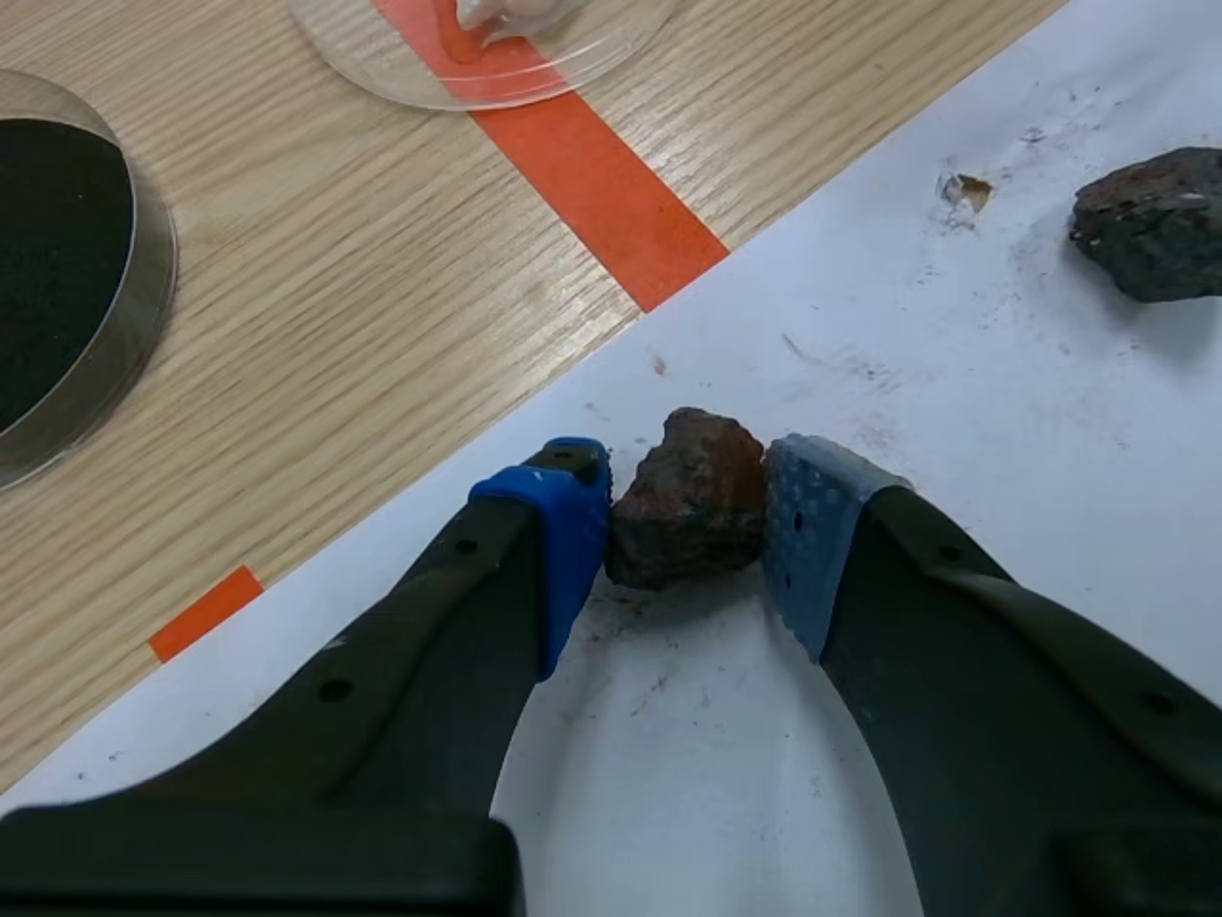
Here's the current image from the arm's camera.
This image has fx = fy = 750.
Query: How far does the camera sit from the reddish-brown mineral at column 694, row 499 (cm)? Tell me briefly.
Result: Around 12.2 cm.
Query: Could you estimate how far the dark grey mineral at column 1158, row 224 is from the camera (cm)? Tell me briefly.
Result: Close to 11.9 cm.
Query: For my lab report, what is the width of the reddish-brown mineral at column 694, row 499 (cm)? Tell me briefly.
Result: The reddish-brown mineral at column 694, row 499: about 2.5 cm.
